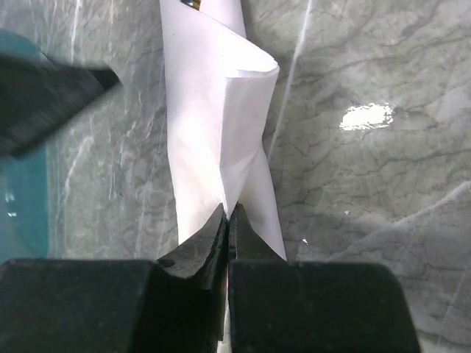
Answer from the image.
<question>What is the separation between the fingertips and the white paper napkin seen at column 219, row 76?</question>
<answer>7.4 cm</answer>
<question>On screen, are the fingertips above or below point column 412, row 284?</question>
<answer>above</answer>
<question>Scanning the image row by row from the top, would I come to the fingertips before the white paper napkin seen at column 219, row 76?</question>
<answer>no</answer>
